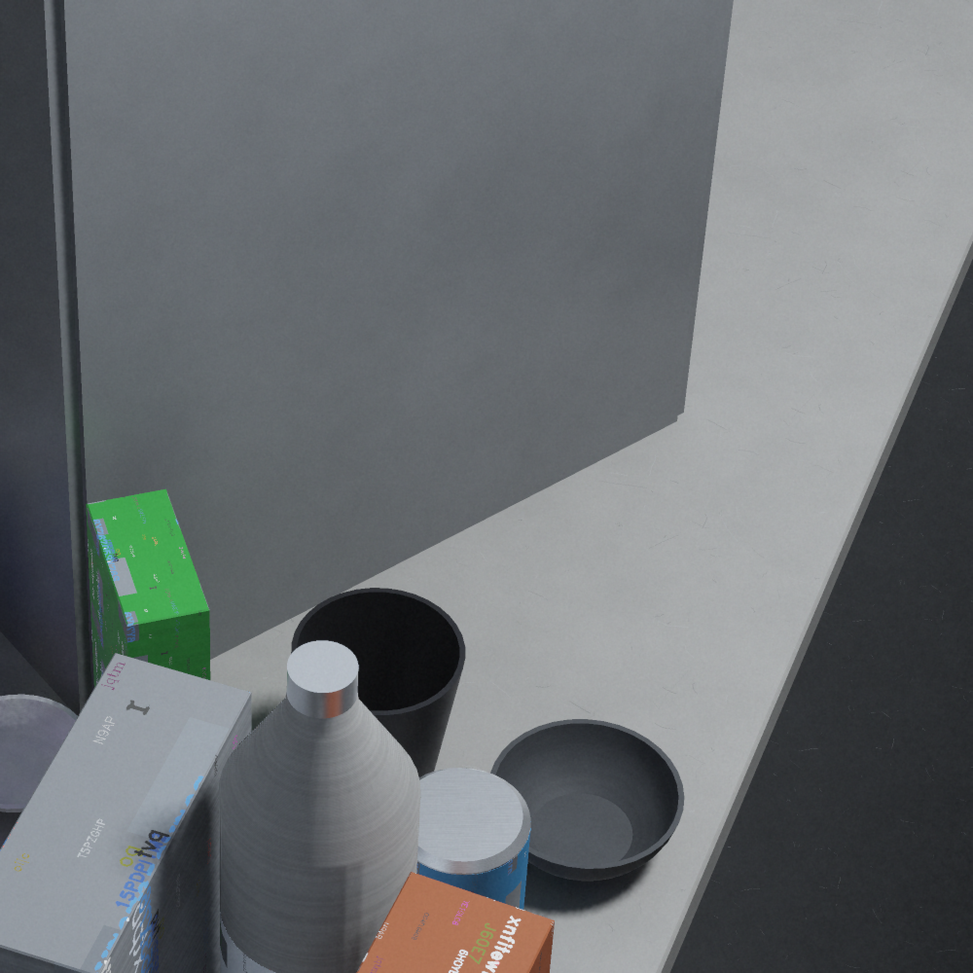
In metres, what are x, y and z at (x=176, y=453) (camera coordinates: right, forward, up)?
(-0.157, 1.741, 0.017)

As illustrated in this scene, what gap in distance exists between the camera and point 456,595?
1908mm

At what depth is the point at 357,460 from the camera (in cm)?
184.2

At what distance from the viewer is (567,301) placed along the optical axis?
6.161 feet

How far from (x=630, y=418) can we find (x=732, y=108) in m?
0.33

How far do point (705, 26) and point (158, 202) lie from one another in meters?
0.35

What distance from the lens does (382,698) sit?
1819 mm

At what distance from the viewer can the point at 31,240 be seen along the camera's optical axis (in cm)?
162.0

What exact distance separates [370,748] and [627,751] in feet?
1.17

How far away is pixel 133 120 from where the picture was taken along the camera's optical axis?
1.58m

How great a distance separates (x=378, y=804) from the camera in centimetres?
146.9

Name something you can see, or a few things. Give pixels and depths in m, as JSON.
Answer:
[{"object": "bowl", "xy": [593, 797], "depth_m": 1.802}]

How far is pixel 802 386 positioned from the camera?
204.6cm

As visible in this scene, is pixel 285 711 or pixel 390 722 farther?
pixel 390 722

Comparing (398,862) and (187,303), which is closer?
(398,862)

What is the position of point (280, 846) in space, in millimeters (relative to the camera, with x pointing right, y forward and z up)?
(-88, 1465, -154)

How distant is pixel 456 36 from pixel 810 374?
0.45 m
